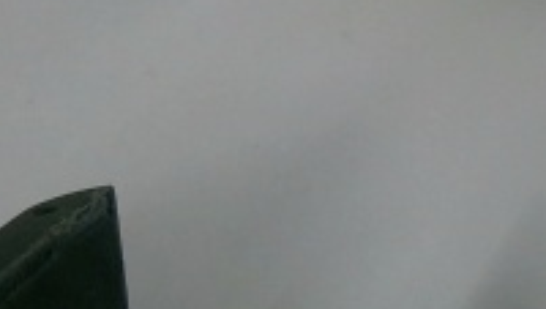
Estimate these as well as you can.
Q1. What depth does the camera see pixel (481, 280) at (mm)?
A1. 139 mm

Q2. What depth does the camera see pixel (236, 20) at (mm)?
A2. 189 mm

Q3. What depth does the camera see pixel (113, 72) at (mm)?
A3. 176 mm

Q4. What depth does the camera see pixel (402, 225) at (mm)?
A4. 148 mm

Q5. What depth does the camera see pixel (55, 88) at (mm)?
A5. 172 mm

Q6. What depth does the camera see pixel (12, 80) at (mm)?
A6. 173 mm

